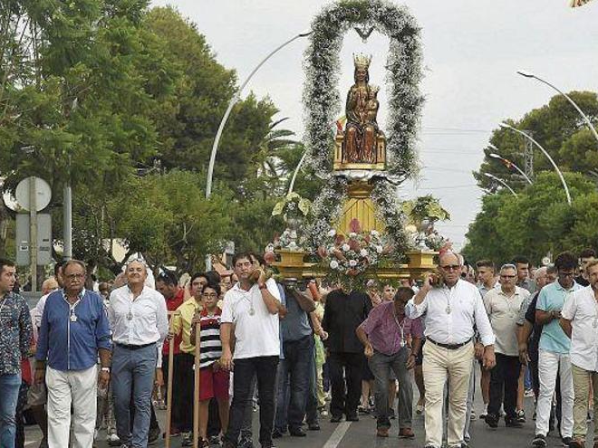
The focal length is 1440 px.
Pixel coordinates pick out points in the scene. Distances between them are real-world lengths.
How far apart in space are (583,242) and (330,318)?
4992 cm

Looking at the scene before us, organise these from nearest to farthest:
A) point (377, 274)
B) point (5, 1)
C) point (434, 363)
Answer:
point (434, 363)
point (377, 274)
point (5, 1)

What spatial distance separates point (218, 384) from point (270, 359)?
121 centimetres

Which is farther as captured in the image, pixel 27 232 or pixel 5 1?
pixel 5 1

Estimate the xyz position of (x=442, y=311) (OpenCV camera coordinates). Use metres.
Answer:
(1.39, 0.85, 13.92)

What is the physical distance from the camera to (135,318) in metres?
13.7

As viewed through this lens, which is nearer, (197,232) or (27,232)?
(27,232)

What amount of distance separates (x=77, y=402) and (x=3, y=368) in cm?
73

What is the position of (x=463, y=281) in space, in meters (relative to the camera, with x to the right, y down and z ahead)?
(1.63, 0.57, 14.26)

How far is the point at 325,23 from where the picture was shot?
2921 cm

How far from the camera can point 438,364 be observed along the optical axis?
13940 millimetres

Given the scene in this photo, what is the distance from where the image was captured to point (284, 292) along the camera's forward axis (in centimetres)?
1595

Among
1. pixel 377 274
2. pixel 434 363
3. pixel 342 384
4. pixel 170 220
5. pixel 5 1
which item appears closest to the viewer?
pixel 434 363

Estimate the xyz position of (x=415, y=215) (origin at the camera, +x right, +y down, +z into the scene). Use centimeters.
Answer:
(228, -16, 2809)

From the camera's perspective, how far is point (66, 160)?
2855 cm

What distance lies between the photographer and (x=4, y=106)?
28368 millimetres

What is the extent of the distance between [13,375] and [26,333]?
1.41 ft

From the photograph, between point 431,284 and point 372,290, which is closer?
point 431,284

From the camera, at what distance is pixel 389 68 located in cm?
2875

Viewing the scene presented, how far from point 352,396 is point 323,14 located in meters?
12.8

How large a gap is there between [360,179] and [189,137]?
141ft

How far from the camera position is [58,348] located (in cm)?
1269

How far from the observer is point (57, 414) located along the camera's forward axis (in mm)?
12639
